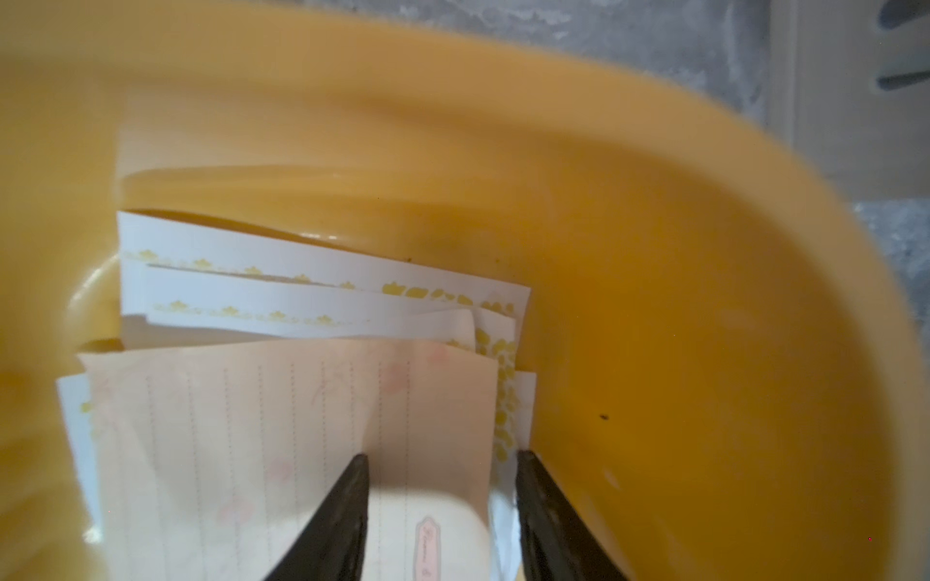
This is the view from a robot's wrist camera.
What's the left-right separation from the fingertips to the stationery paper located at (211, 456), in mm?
left 61
